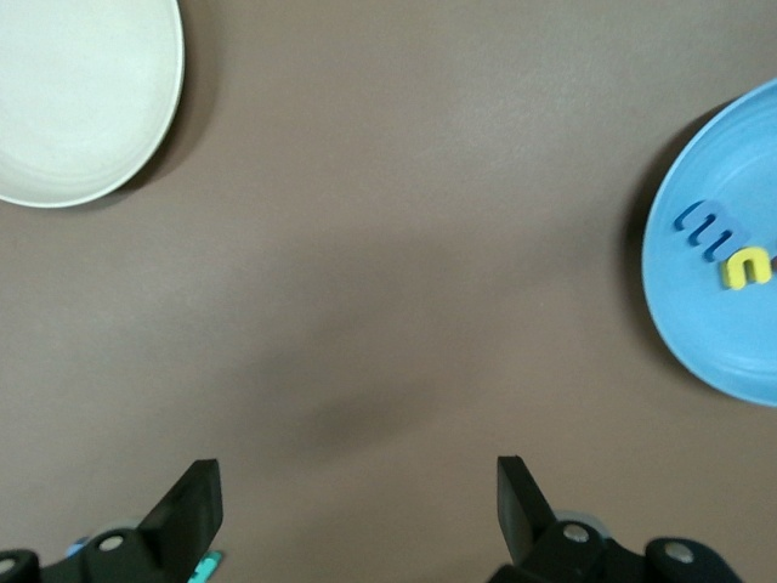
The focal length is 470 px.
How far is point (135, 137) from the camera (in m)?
0.303
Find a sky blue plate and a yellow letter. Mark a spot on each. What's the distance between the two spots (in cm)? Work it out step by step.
Sky blue plate: pixel (716, 327), depth ≈ 29.5 cm
Yellow letter: pixel (748, 264), depth ≈ 28.4 cm
Offset in the image plane ≈ 4.1 cm
Depth offset = 29.5 − 28.4 = 1.1 cm
Distance = √(offset in the image plane² + depth offset²) = √(4.1² + 1.1²) = 4.2 cm
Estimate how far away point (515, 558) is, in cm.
12.6
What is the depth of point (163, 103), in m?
0.293
